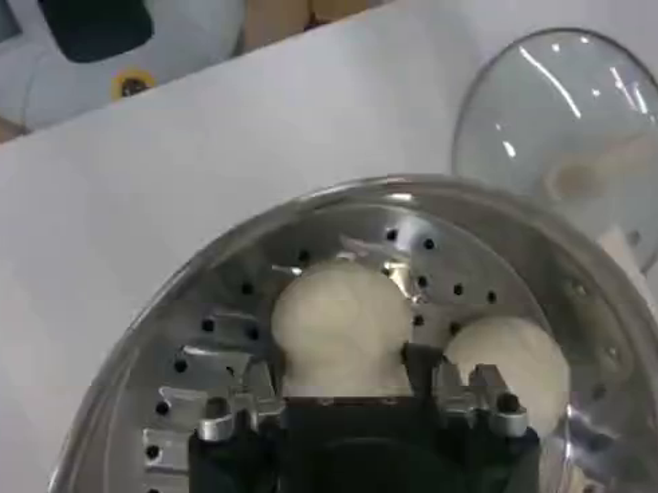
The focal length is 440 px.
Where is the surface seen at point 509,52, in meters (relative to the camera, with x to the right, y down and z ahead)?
(0.190, -0.203, 0.460)

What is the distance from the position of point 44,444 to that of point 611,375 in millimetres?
404

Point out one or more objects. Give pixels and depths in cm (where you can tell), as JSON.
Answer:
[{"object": "pale baozi", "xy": [341, 322]}, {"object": "perforated tray", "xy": [203, 362], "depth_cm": 22.9}]

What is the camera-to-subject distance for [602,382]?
0.248 meters

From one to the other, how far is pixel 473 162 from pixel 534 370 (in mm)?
259

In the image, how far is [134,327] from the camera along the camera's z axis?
0.154 meters

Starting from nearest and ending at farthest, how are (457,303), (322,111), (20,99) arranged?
(457,303), (322,111), (20,99)

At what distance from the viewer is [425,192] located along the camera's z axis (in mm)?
189

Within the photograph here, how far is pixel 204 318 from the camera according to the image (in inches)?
8.98

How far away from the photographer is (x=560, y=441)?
0.878ft

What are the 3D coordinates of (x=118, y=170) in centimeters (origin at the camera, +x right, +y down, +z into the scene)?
(-17.5, -6.3, 36.0)

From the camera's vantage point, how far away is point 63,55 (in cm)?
76.2

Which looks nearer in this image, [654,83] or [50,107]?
[654,83]

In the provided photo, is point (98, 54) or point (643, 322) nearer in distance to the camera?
point (643, 322)

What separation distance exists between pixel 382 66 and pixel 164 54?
1.899ft

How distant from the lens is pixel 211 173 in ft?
1.245

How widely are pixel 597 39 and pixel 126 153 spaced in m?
0.512

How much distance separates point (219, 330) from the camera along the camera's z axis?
0.758ft
